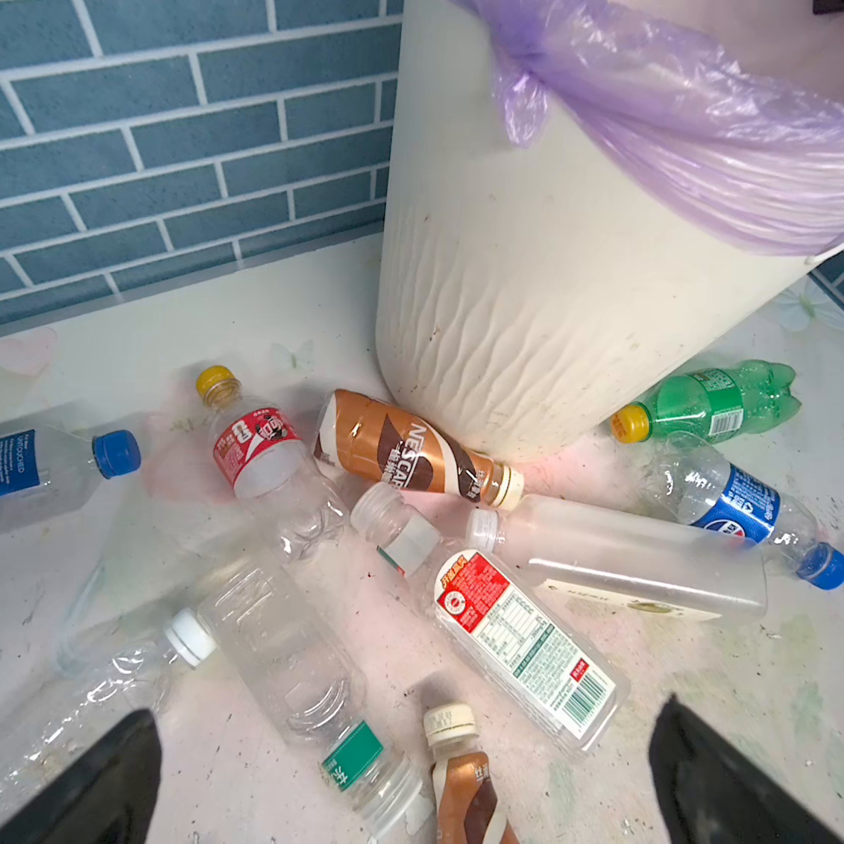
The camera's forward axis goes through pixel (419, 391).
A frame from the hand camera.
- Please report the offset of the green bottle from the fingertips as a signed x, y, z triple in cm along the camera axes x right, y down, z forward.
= (25.9, -7.6, 31.6)
